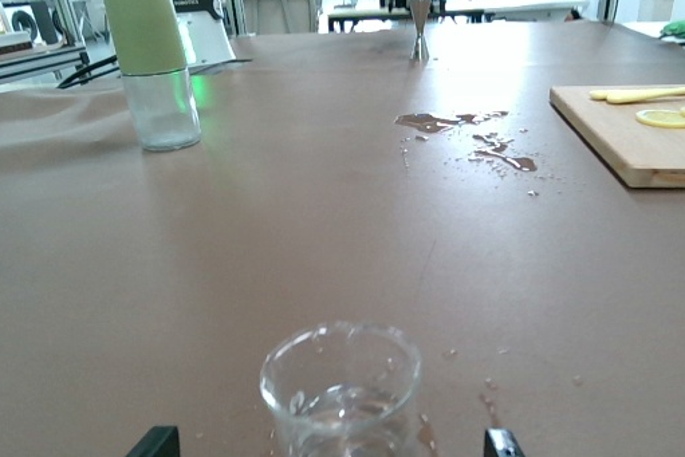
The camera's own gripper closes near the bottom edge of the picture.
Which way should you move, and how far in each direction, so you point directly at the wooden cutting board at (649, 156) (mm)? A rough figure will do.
right by 247; up by 108
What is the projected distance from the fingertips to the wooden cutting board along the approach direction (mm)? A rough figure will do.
279
